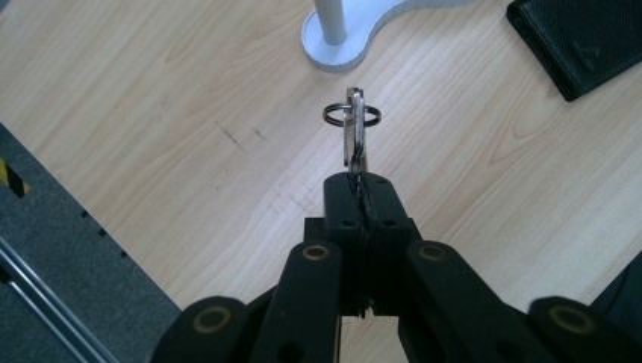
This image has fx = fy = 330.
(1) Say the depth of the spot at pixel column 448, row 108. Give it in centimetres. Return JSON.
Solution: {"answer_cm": 28}
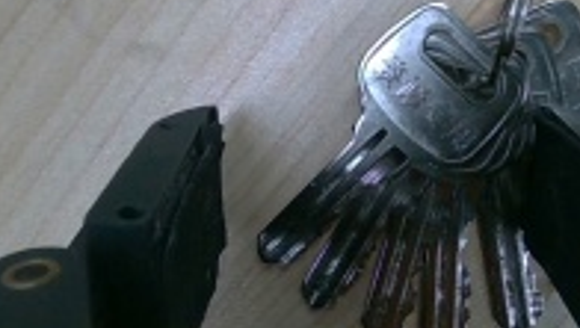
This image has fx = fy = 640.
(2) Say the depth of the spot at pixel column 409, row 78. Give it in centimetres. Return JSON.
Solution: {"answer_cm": 11}
